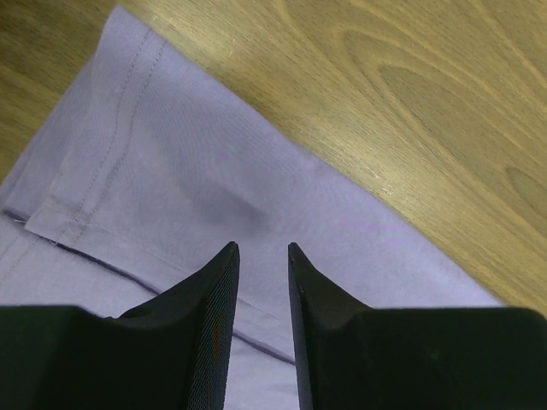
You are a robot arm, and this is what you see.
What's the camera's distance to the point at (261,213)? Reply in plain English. The depth of the point at (261,213) is 17.1 centimetres.
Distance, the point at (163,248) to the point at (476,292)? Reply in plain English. The vector from the point at (163,248) to the point at (476,292) has a length of 18.7 centimetres.
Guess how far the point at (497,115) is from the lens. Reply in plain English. Looking through the camera, the point at (497,115) is about 17.4 centimetres away.
